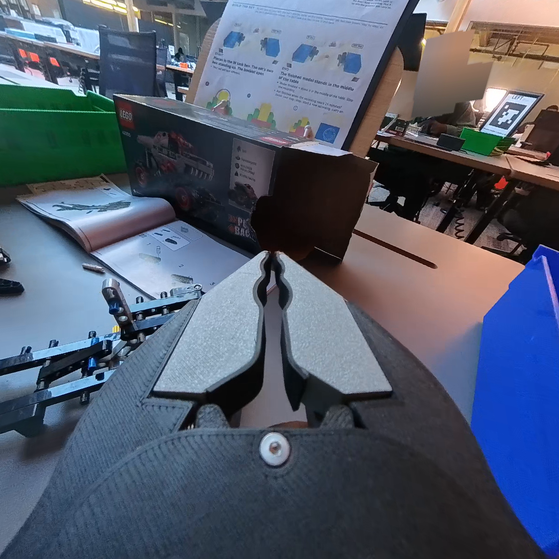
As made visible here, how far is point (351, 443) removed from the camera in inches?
2.02

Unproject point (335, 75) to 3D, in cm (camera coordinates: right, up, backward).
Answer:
(8.0, 29.6, -36.1)

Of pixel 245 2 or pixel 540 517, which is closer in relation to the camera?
pixel 540 517

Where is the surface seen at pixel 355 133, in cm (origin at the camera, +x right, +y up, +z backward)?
(10.8, 21.1, -35.9)

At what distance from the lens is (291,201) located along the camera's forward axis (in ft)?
0.971

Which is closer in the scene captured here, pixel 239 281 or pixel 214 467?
pixel 214 467

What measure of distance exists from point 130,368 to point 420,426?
75 mm

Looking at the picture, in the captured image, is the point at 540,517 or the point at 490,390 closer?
the point at 540,517

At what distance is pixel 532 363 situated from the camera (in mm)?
173

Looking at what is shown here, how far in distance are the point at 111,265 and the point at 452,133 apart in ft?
6.647

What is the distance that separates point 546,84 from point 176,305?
6840mm

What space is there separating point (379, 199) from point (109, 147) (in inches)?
106.67

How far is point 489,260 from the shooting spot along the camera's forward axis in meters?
0.472

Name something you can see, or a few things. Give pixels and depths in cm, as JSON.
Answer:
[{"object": "blue bin", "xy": [523, 399], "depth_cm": 16.1}, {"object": "stand", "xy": [298, 61], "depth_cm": 37.6}, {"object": "dark Lego box", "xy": [201, 167], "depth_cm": 31.2}, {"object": "open instruction booklet", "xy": [131, 231], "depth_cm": 32.0}, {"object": "green bin", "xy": [41, 135], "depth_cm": 35.6}, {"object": "tan pin", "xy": [92, 266], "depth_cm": 26.5}]

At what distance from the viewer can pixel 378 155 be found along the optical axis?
176.4 centimetres

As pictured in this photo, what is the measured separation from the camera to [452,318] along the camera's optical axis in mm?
319

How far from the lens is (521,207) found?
1.632 m

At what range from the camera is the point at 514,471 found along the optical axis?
0.136m
